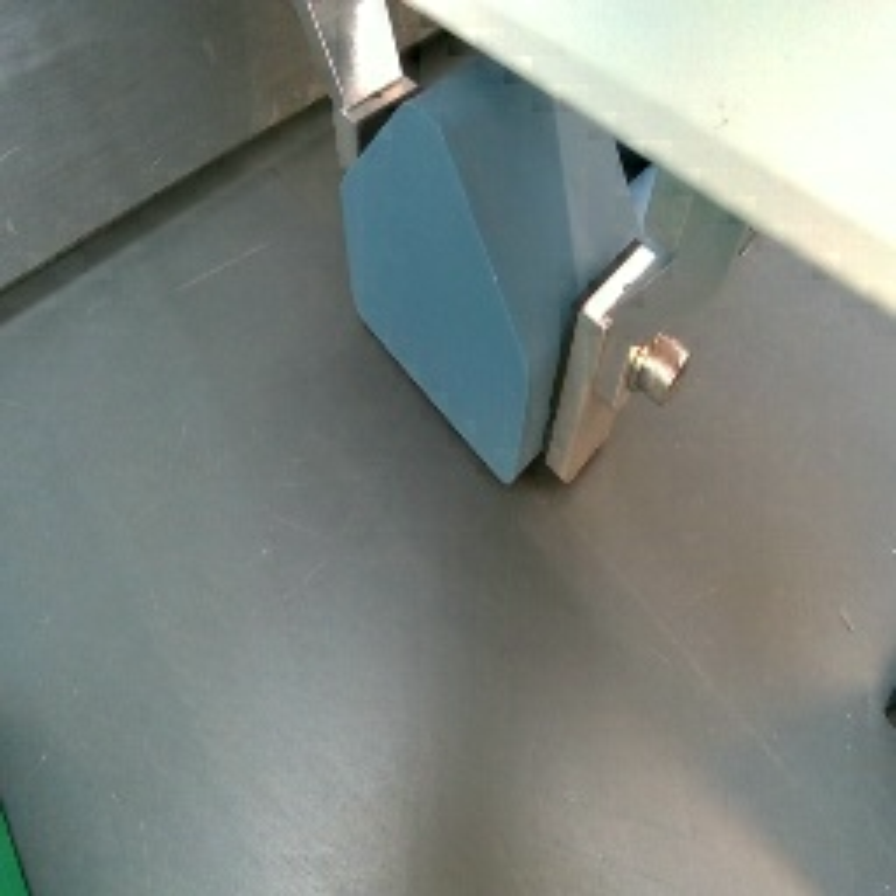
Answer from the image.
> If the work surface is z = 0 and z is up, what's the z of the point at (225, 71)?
2.1 centimeters
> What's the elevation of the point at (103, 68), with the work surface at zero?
3.0 centimeters
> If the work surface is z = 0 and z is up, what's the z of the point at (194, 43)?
2.7 centimeters
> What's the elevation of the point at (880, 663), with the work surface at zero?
0.0 centimeters
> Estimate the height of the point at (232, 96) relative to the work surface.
1.7 centimeters
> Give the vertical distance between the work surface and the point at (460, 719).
0.0 centimeters
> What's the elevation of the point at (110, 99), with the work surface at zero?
2.5 centimeters
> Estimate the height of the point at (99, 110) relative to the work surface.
2.5 centimeters
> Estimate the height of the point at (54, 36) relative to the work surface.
3.7 centimeters
